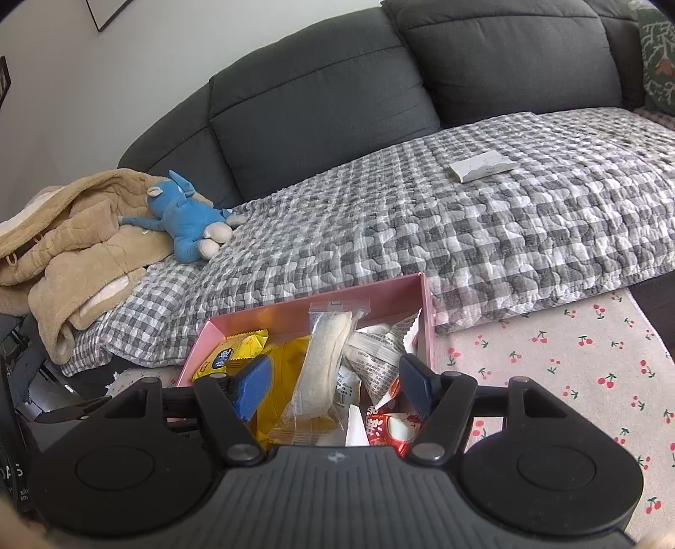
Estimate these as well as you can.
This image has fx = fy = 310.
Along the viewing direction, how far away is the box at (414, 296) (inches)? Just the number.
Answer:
10.6
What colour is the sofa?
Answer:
The sofa is dark grey.
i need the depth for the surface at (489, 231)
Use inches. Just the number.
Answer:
10.7
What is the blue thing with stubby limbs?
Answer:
A stuffed toy.
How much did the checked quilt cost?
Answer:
I can't tell the quilt's price from the photo.
